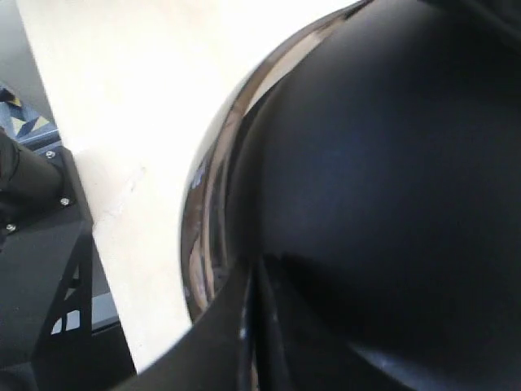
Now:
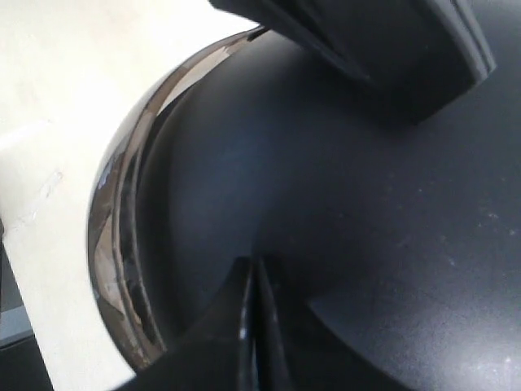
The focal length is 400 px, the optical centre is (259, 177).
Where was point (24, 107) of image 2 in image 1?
[110, 104]
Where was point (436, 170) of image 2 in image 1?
out of view
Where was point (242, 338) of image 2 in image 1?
on the gripper
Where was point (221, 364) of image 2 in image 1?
on the gripper
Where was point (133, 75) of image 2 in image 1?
[211, 67]
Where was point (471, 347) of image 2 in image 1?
out of view
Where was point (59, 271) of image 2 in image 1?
[144, 264]
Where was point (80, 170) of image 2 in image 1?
[161, 165]
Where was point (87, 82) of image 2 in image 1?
[167, 77]
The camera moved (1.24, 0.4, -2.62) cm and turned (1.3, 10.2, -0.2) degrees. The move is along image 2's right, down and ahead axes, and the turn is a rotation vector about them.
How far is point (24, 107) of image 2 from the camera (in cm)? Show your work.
Match in image 1: (110, 104)
Lens distortion: small
With the camera's turn undone = (110, 104) rotated by (-1.3, -10.2, 0.2) degrees = (23, 107)
Disparity in x = 23 - 24 = -1 px, too small to triangulate
Estimated depth ≈ 53.7 cm
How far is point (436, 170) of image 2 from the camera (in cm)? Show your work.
Match in image 1: out of view, so can't triangulate
Estimated depth ≈ 10.4 cm
